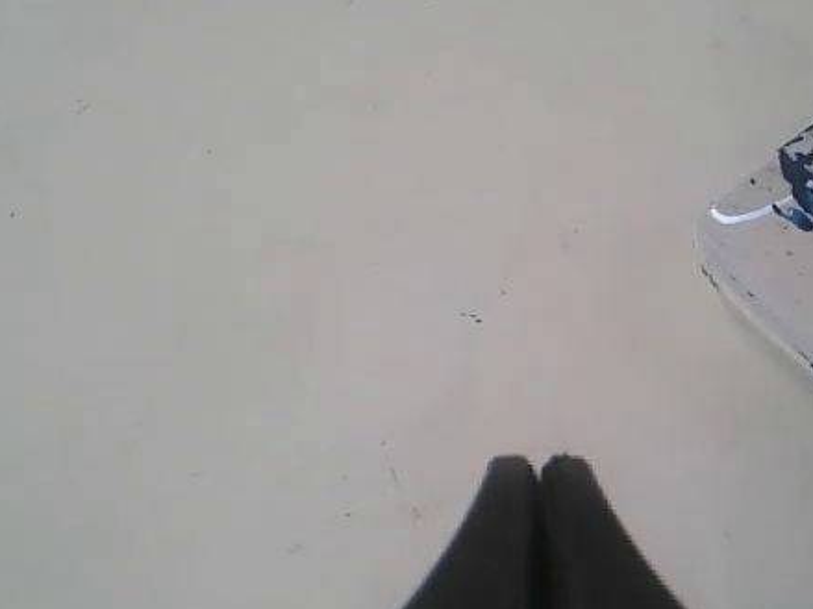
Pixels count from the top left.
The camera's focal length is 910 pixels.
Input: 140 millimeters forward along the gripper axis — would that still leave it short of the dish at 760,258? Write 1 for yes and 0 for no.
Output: 1
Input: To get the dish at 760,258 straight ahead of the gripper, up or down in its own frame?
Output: down
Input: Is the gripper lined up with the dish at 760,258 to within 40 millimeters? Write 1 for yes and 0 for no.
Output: 0
